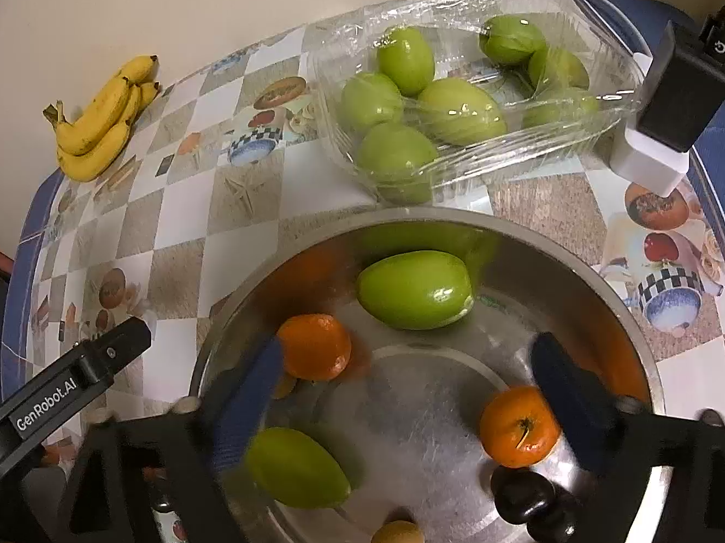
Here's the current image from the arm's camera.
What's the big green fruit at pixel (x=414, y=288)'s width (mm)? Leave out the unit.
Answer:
37
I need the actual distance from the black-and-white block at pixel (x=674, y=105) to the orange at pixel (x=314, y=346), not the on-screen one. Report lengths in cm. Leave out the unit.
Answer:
22.3
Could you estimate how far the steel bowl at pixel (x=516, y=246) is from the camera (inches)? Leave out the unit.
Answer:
5.8
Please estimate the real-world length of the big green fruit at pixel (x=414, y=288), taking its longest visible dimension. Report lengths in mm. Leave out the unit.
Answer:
53
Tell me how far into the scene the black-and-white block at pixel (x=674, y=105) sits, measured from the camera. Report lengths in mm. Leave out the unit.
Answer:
125
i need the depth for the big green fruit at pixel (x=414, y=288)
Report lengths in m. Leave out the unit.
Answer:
0.146
